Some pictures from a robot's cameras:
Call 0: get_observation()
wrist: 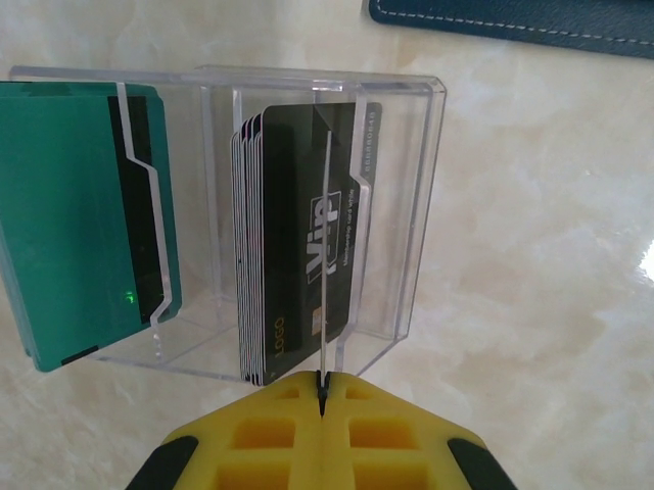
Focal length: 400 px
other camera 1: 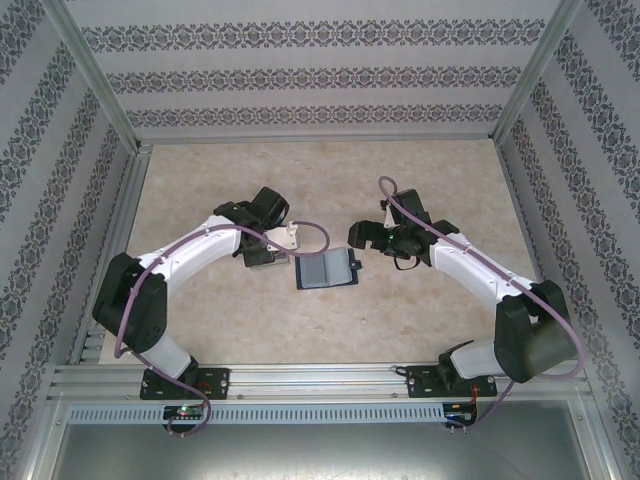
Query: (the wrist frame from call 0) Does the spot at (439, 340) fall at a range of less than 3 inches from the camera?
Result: Nope
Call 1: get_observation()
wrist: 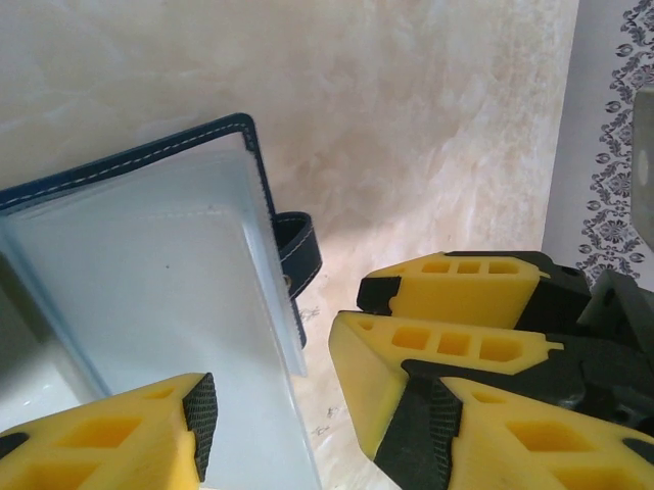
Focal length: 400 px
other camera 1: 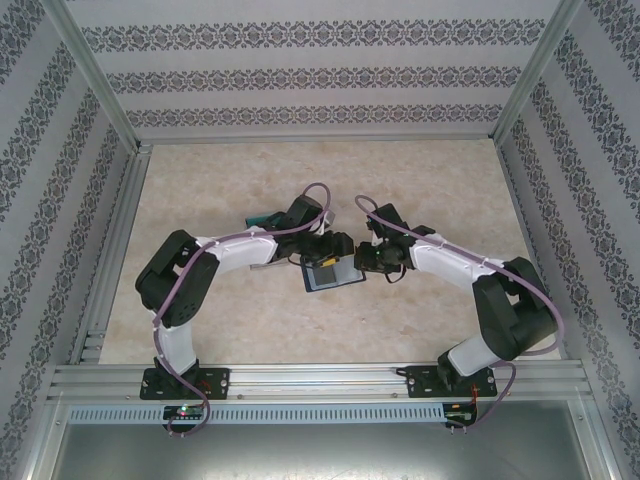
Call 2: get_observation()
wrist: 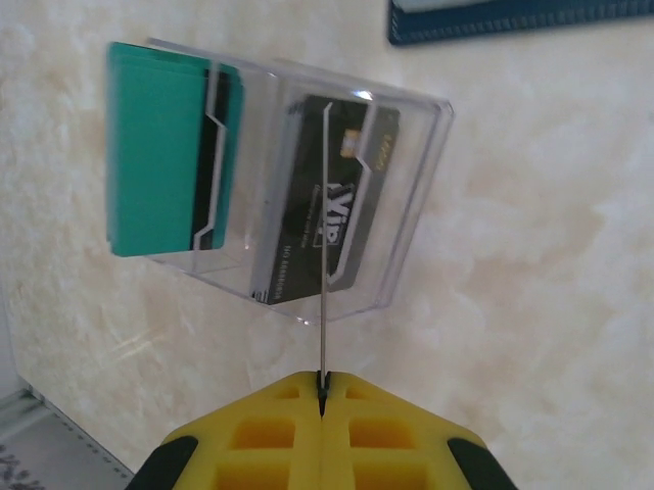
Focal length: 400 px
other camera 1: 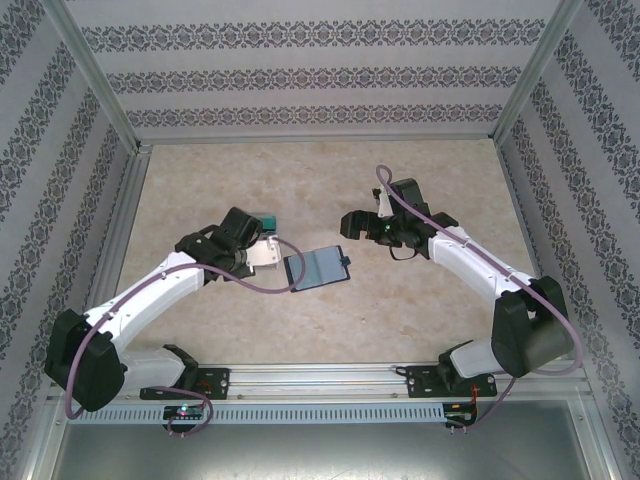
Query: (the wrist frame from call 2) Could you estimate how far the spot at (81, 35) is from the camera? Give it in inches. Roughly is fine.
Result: 11 inches
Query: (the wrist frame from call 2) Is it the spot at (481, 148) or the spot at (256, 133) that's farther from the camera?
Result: The spot at (256, 133)
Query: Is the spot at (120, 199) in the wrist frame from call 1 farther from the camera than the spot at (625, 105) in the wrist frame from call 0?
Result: Nope
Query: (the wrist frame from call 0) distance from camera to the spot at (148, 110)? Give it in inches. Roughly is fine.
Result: 5 inches
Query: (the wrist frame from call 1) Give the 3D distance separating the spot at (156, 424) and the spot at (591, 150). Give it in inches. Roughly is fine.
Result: 22 inches
